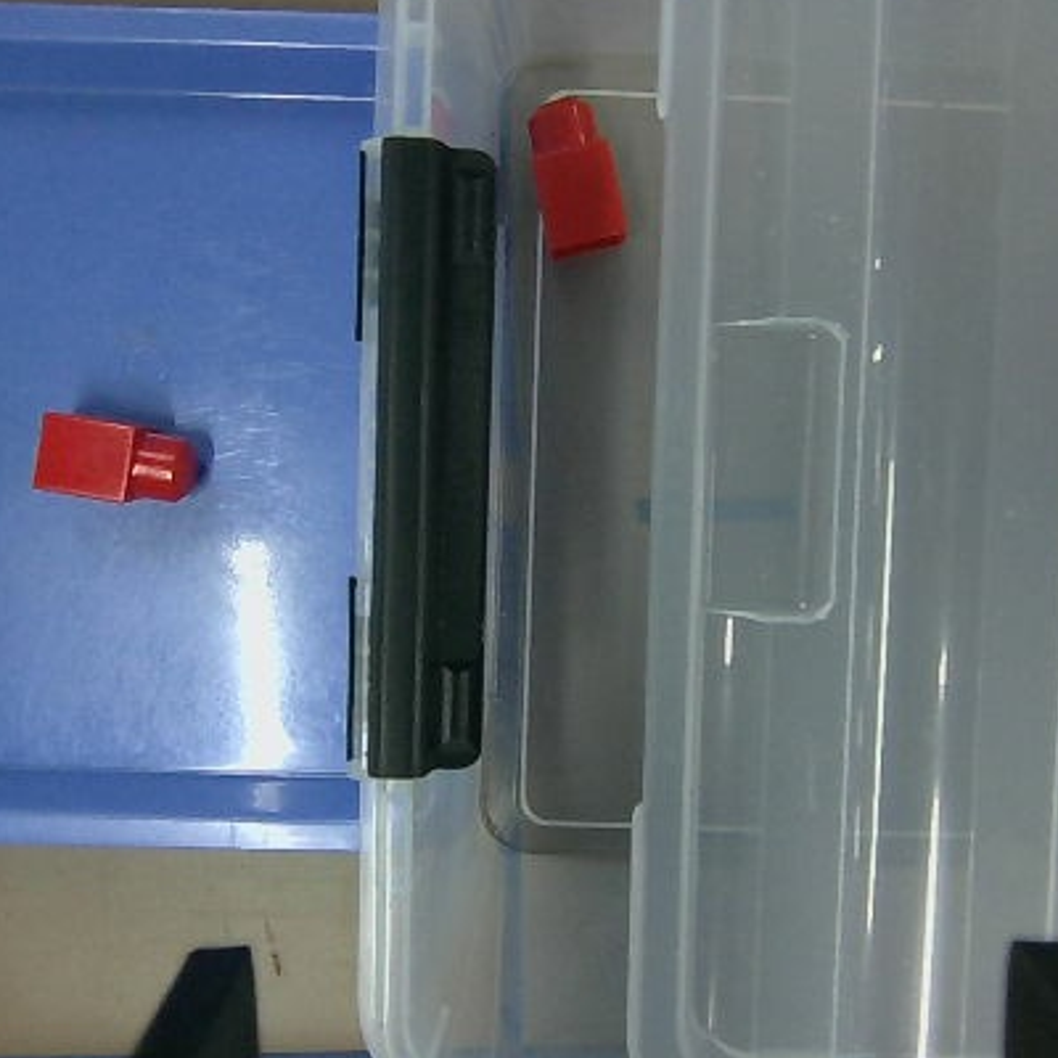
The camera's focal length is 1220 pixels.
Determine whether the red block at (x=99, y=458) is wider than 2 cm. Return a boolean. true
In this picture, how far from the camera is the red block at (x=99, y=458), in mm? It's roughly 480 mm from the lens.
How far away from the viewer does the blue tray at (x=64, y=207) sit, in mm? Somewhere near 505 mm.
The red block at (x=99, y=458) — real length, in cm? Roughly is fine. It comes to about 6 cm.
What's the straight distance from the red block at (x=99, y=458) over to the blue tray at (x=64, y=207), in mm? 110 mm
